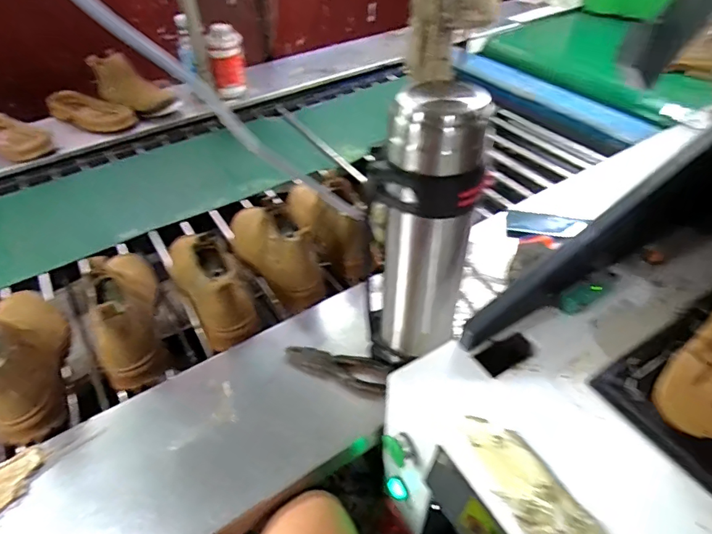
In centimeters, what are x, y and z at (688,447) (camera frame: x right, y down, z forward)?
(32.2, 17.5, 44.5)

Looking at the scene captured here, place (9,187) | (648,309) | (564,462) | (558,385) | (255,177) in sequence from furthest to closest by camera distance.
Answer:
(255,177), (9,187), (648,309), (558,385), (564,462)

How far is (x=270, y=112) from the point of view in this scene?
1.480 metres

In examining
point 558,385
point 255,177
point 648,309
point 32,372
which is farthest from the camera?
point 255,177

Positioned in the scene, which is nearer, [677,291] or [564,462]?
[564,462]

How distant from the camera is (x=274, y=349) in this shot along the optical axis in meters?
0.719

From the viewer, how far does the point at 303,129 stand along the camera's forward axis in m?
1.501

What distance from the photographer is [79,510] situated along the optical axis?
0.563 metres

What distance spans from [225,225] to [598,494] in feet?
2.915

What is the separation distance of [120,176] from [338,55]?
0.847m

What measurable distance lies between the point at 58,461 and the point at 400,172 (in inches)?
22.85

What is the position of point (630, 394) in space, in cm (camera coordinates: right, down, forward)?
(28.4, 13.3, 47.7)

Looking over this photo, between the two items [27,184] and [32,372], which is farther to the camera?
[27,184]

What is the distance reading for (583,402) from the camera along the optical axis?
0.489 metres

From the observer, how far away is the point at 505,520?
1.370 feet

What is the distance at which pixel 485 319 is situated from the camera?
0.524 metres

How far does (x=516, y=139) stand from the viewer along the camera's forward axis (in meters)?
1.341

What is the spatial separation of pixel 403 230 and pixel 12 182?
46.95 inches

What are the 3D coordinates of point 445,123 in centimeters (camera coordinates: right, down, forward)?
(8.7, -13.9, 44.3)

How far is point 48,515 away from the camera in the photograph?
558mm

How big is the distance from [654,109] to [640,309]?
126.0cm

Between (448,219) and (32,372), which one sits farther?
(32,372)

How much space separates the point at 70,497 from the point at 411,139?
0.597 m
